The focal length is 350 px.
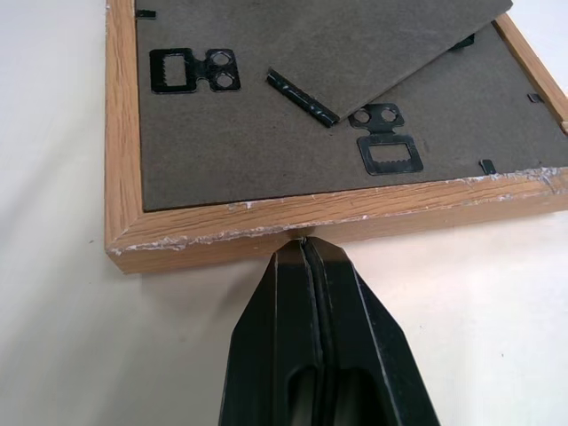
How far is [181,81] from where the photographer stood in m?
0.112

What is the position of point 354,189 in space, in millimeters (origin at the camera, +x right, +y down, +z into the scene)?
(22, -7, 104)

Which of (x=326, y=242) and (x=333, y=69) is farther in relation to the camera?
(x=333, y=69)

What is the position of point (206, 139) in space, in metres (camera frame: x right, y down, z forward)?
(-0.021, -0.021, 0.102)

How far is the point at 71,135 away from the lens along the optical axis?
0.128 meters

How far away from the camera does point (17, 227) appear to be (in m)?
0.112

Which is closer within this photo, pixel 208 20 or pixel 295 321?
pixel 295 321

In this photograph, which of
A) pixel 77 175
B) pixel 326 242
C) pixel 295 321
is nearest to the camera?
pixel 295 321

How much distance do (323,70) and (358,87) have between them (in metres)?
0.013

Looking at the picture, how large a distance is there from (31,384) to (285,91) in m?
0.113

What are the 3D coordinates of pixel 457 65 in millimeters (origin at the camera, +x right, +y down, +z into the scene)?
(72, -60, 141)

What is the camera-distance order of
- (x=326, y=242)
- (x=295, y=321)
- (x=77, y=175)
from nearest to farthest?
(x=295, y=321) < (x=326, y=242) < (x=77, y=175)

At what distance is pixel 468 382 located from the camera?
110 mm

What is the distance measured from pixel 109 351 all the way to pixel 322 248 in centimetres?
7.0

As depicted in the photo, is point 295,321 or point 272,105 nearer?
point 295,321

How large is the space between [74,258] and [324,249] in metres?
0.080

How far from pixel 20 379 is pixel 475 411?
0.132 meters

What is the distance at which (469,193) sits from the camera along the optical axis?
11.1cm

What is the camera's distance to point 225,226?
9.1cm

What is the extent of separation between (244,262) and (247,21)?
0.089 m

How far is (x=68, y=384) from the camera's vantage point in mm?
95

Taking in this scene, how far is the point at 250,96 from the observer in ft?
0.372

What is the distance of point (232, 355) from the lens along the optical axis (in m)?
0.060
